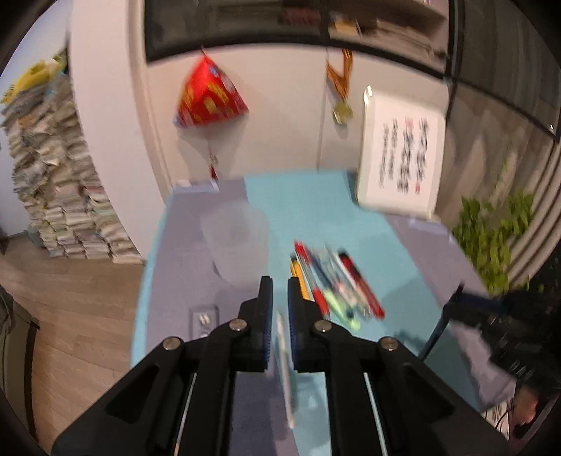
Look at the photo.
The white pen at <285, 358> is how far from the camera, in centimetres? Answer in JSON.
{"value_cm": 21.7}
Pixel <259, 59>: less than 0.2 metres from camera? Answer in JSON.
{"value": false}
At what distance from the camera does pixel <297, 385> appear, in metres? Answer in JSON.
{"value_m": 0.192}
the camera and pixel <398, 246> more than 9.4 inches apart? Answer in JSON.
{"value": true}
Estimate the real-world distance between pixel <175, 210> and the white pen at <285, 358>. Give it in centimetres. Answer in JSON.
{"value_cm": 34.0}
